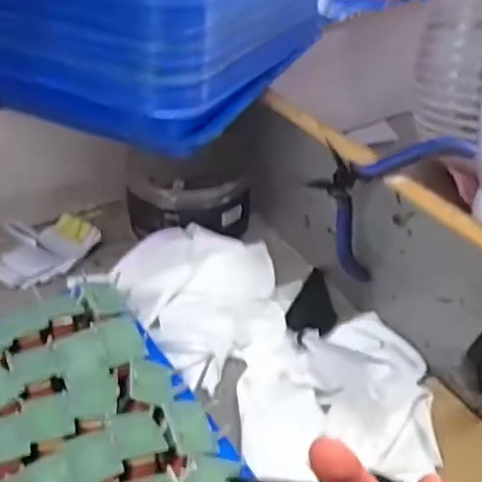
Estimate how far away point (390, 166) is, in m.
0.436
